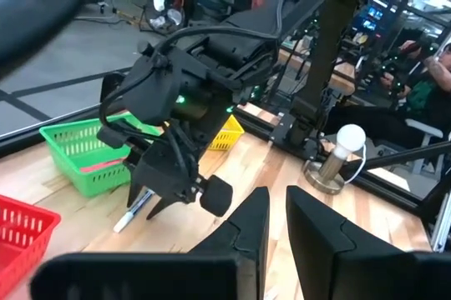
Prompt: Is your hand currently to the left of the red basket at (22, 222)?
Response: No

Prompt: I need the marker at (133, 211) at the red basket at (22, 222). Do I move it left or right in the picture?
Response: Left

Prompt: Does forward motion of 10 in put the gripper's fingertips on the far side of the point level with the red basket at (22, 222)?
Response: Yes

